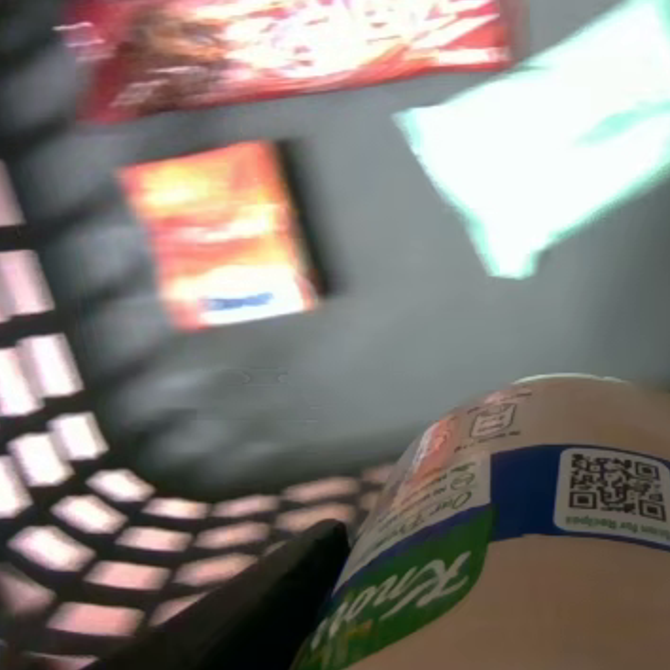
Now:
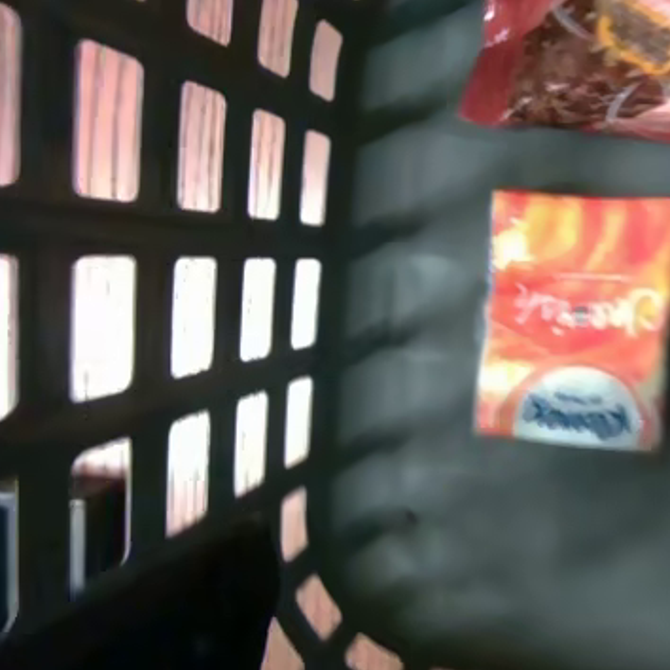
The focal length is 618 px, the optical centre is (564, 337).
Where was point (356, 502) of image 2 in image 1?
[127, 412]
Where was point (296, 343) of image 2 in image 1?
[22, 310]
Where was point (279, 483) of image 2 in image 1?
[53, 407]
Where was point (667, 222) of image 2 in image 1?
[258, 157]
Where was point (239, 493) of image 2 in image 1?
[16, 414]
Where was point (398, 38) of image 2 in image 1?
[10, 74]
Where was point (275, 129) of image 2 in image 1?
out of view
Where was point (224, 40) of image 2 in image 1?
out of view
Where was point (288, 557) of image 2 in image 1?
[83, 457]
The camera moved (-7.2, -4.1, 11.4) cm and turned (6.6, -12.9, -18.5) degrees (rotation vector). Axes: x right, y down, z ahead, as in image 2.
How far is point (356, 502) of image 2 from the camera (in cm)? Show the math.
Same point in image 1: (127, 412)
Lens distortion: small
Without the rotation = (127, 412) rotated by (-6.6, 12.9, 18.5) degrees = (294, 364)
Shift in y = 364 - 502 = -138 px
Pixels from centre = 364 - 337 = 27 px
Depth = (focal length * move down - pixels from centre * move ahead) / shift = (618 * (-4.1) - 27 * 11.4) / (-138) = (-2533.8 - 307.8) / (-138) = -2841.6 / (-138) = 20.6 cm
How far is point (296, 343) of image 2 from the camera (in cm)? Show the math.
Same point in image 1: (22, 310)
Lens distortion: too large to triangulate
Depth ≈ 17.3 cm
